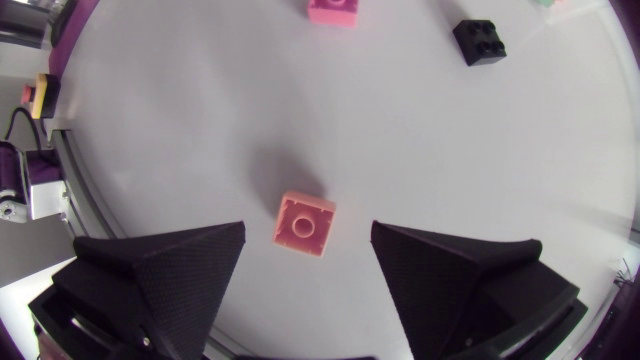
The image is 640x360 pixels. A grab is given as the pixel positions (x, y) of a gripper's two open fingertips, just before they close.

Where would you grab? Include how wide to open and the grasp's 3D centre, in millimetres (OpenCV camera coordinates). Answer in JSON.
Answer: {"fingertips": [[266, 208], [347, 230]], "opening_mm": 55, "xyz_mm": [-3, 33, 144]}

